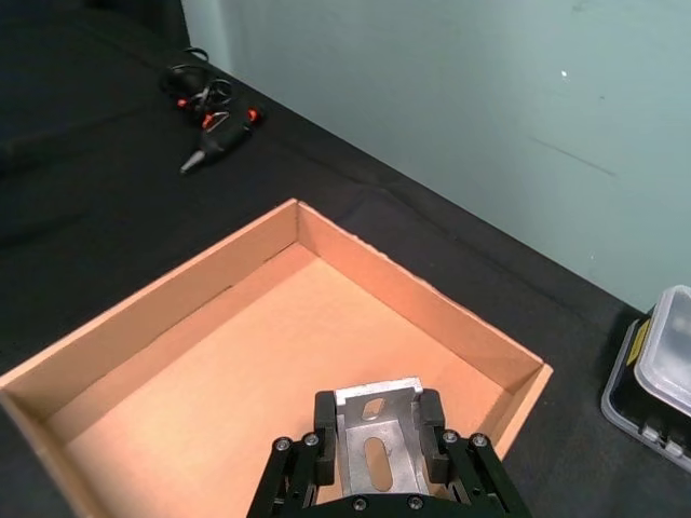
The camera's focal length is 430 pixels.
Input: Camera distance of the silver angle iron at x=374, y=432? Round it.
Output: 22 cm
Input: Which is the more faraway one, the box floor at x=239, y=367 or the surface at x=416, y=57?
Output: The surface at x=416, y=57
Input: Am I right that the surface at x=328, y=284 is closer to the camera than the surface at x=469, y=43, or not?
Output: Yep
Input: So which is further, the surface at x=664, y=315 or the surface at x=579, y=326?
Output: The surface at x=579, y=326
